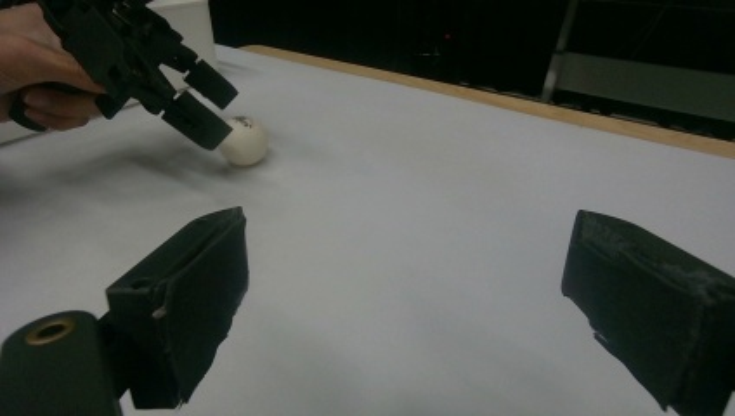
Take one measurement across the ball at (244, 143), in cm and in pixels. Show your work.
True size ~ 3.9 cm
Edge pixels: (236, 166), (253, 120)
Apparent size = sqrt((253 - 236)**2 + (166 - 120)**2) = 49 px
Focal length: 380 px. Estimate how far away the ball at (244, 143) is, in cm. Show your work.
Depth = focal length * true size / apparent size = 380 * 3.9 / 49 = 30.2 cm
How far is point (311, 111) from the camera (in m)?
0.407
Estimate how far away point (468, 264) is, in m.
0.224
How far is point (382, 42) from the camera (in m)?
1.792
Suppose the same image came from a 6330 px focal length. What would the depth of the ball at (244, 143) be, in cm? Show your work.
Depth = focal length * true size / apparent size = 6330 * 3.9 / 49 = 503.8 cm
